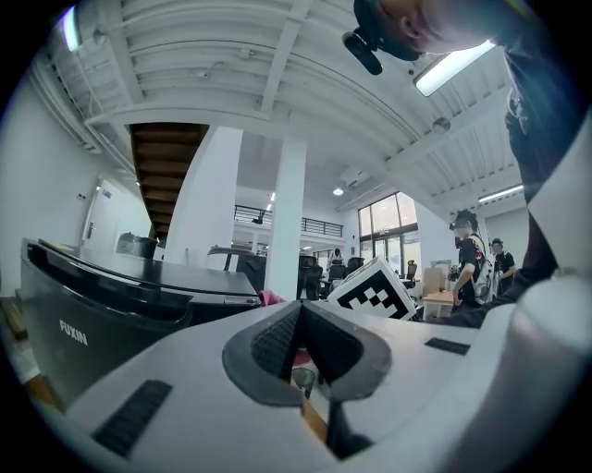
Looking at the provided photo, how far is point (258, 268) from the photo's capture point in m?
1.362

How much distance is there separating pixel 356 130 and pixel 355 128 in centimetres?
3.5

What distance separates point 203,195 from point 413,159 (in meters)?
2.801

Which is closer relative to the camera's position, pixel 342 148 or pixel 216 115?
pixel 216 115

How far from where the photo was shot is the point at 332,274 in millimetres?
3002

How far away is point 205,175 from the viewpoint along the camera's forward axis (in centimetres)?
134.8

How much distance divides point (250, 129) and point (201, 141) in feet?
2.529

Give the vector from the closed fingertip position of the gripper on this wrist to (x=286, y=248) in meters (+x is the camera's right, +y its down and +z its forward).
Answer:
(-0.107, 0.063, 0.928)

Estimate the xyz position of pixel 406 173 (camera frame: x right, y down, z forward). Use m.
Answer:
(1.924, -1.088, 2.052)

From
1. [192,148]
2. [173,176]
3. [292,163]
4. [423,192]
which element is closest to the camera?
[292,163]

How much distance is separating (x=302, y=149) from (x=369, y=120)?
38.23 inches

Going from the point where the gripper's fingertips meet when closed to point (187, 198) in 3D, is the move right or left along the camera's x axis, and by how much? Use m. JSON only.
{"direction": "left", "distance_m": 1.014}

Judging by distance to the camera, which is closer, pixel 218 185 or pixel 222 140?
pixel 222 140

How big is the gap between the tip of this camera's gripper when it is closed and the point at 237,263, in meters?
1.384

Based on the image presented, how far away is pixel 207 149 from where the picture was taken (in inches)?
46.33

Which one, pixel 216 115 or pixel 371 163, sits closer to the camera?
pixel 216 115

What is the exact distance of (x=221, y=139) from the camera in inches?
58.76

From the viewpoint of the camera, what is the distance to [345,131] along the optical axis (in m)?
1.555

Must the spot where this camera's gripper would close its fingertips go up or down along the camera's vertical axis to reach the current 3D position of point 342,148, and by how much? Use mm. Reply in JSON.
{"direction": "up", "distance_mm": 1150}

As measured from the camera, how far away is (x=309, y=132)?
1.429 meters

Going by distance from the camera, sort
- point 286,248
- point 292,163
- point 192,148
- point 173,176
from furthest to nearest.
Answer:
point 173,176
point 192,148
point 292,163
point 286,248

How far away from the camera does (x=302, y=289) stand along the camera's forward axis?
84.50 inches

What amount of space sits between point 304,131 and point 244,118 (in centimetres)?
67.0

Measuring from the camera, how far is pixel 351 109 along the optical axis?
4.046 ft

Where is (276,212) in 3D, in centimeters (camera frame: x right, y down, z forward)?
(-18.1, -15.9, 106.5)

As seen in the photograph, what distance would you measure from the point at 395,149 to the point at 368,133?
53.1 centimetres

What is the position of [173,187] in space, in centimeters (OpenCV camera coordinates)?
(-204.0, -75.2, 175.3)
